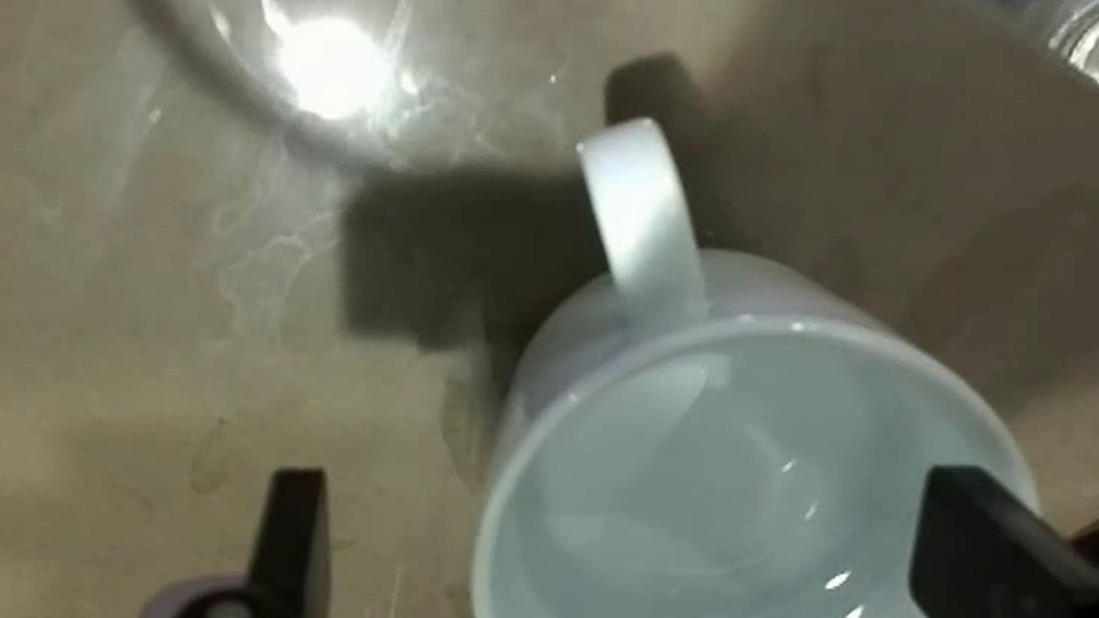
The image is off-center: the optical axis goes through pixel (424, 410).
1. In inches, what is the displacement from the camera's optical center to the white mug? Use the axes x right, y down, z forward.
(2.5, 0.1, 8.8)
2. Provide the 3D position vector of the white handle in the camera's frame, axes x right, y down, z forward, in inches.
(1.3, -1.4, 6.6)
